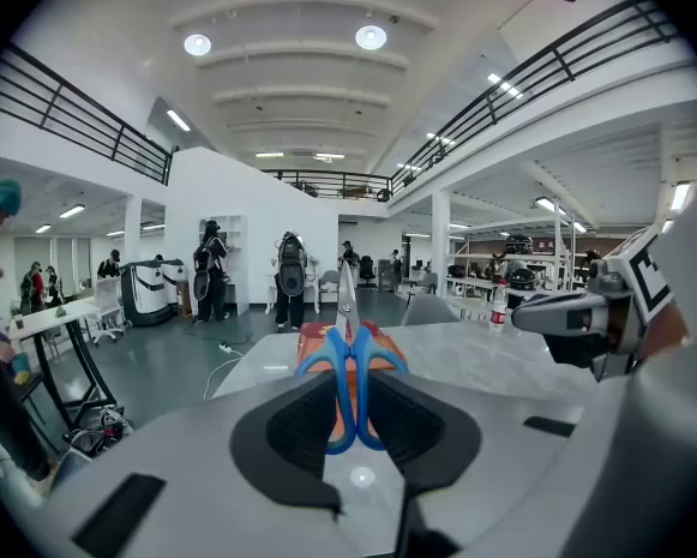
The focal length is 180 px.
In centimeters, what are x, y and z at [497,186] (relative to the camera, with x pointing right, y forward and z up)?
(289.5, 272.1, 182.6)

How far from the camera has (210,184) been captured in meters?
2.916

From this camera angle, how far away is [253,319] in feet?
9.300

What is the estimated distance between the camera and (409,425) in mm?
62

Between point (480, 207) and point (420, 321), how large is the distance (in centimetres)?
423.8

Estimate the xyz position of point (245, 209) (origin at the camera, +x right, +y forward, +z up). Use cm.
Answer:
(-202.4, 316.9, 137.4)

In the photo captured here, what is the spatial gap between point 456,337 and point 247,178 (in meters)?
4.150

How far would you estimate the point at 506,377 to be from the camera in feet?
1.173

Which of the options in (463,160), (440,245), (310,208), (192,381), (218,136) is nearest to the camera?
(192,381)

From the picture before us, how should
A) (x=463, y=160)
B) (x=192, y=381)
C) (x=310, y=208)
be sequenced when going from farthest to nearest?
1. (x=310, y=208)
2. (x=463, y=160)
3. (x=192, y=381)

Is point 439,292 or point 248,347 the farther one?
point 439,292

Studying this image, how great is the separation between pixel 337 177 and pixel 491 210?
4.403m

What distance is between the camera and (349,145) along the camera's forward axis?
20.535 feet

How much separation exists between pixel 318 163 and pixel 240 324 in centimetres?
658.3

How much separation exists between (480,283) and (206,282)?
4330mm

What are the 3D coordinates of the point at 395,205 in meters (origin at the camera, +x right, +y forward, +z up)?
(1.289, 4.735, 2.034)

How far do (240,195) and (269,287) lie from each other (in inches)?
76.37

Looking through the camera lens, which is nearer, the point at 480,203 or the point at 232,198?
the point at 232,198

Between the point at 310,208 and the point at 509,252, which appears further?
the point at 310,208

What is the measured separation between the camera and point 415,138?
4.399 metres

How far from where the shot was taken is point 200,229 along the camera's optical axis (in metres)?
2.961

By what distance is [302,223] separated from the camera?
3510 mm

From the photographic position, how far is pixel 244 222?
10.378 feet
